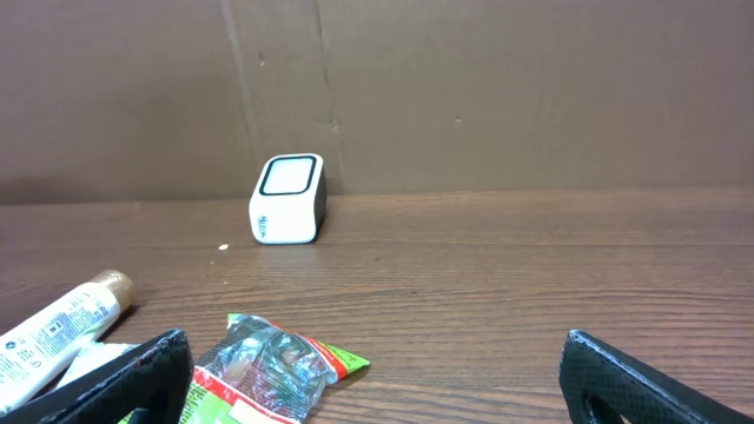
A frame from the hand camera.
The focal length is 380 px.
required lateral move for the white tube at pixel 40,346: Left.
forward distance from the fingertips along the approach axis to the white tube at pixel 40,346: 0.175 meters.
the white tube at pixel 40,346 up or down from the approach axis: Down.
